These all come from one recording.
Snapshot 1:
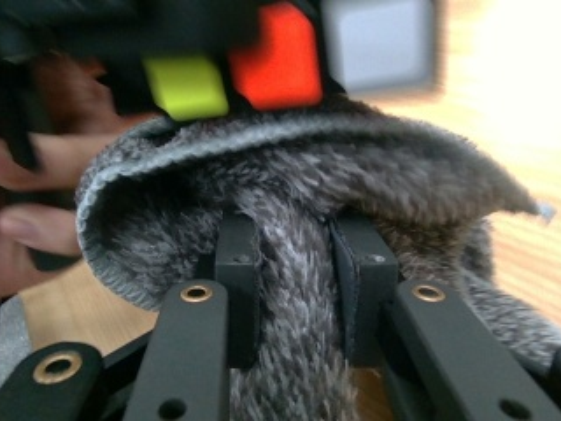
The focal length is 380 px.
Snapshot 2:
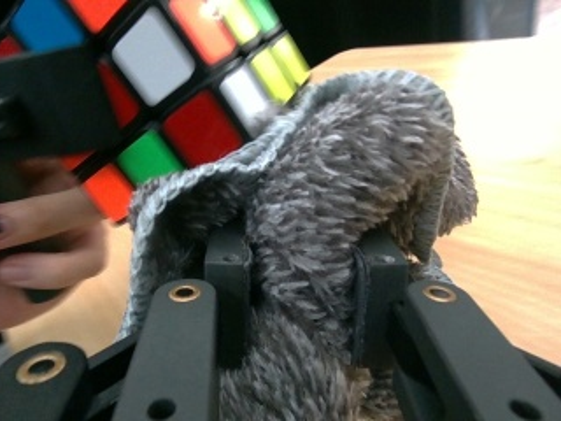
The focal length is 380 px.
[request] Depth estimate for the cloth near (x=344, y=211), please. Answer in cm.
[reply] Seen from the camera, the cloth near (x=344, y=211) lies at a depth of 8.1 cm.
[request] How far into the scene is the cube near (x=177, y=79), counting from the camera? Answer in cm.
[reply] Judging by eye, the cube near (x=177, y=79) is 8.9 cm from the camera.
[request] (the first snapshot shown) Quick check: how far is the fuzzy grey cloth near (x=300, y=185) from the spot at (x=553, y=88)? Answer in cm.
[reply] The distance of the fuzzy grey cloth near (x=300, y=185) from the spot at (x=553, y=88) is about 25.7 cm.
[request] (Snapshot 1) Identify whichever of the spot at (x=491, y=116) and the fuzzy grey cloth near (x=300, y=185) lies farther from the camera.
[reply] For the spot at (x=491, y=116) versus the fuzzy grey cloth near (x=300, y=185), the deeper object is the spot at (x=491, y=116).
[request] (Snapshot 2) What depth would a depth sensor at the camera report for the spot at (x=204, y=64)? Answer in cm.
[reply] The spot at (x=204, y=64) has a depth from the camera of 8.8 cm.
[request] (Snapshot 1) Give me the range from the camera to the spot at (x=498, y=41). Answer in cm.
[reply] The picture puts the spot at (x=498, y=41) at a depth of 32.9 cm.
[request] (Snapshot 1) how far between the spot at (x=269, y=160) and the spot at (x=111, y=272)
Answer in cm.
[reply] The distance separating the spot at (x=269, y=160) and the spot at (x=111, y=272) is roughly 4.7 cm.
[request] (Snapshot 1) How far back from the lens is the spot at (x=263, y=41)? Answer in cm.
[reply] Looking through the camera, the spot at (x=263, y=41) is about 6.7 cm away.
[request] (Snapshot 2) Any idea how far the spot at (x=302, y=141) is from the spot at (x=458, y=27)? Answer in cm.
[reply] The segment joining the spot at (x=302, y=141) and the spot at (x=458, y=27) has a length of 147.4 cm.
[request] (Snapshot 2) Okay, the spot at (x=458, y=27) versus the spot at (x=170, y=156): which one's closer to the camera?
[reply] Between the spot at (x=458, y=27) and the spot at (x=170, y=156), the one more in the foreground is the spot at (x=170, y=156).
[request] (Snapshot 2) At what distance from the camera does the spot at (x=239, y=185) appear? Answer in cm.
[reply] The spot at (x=239, y=185) lies at roughly 8.5 cm from the camera.
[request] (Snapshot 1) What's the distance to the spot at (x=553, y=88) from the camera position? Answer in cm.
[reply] The spot at (x=553, y=88) is at a depth of 25.9 cm.
